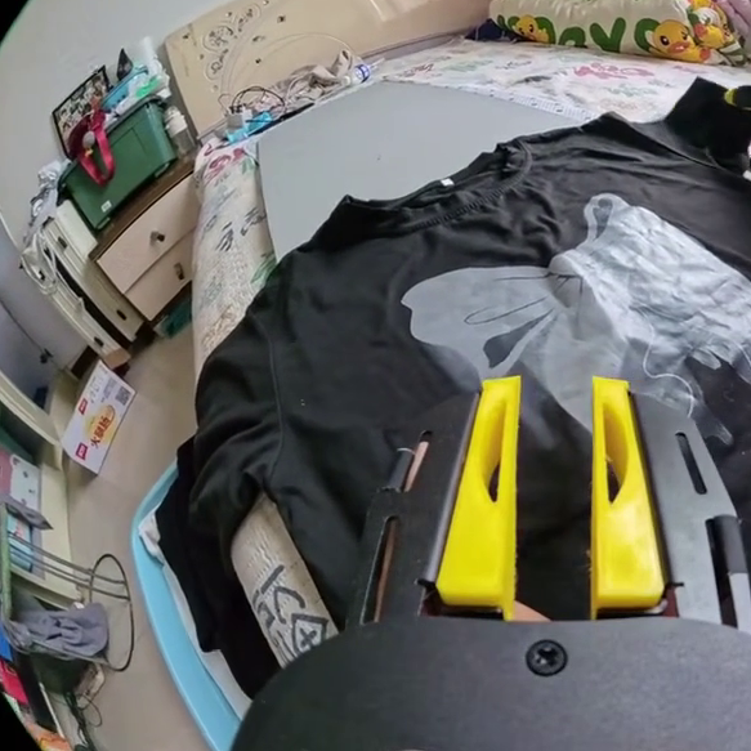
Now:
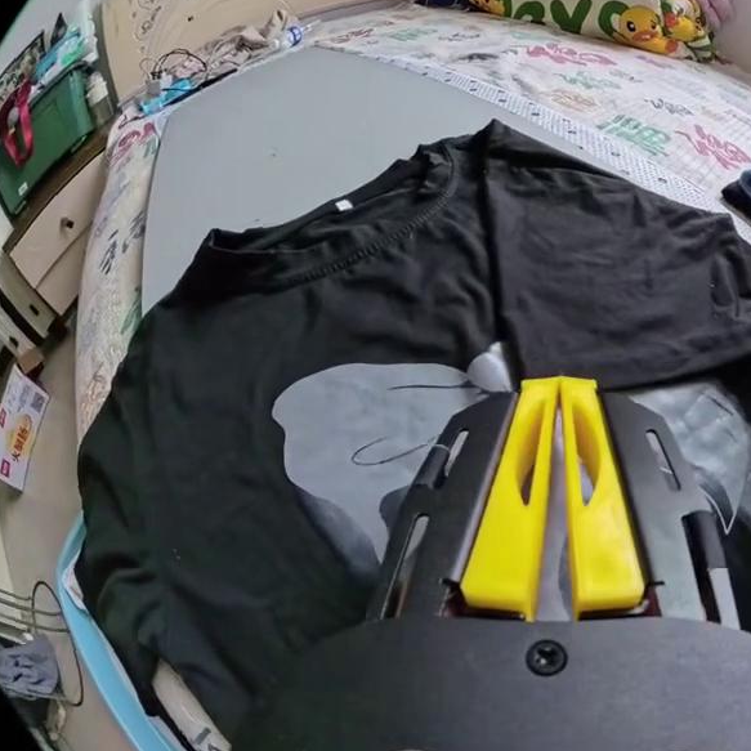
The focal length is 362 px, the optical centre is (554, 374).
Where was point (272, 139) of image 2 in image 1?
[372, 148]
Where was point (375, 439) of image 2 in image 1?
[482, 308]
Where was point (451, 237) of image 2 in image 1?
[530, 196]
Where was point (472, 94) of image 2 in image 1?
[533, 107]
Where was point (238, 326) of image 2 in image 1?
[371, 256]
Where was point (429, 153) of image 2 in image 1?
[507, 147]
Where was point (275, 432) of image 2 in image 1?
[403, 311]
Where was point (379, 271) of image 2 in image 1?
[480, 217]
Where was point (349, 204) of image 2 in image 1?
[451, 181]
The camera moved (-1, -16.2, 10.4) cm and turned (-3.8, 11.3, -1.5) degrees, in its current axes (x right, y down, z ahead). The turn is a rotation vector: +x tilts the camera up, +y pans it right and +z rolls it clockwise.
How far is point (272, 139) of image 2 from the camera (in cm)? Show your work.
In image 1: (372, 148)
Lens distortion: too large to triangulate
Depth by eye ≈ 51.9 cm
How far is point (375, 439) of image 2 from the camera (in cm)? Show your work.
In image 1: (482, 308)
Lens distortion: too large to triangulate
Depth by eye ≈ 28.0 cm
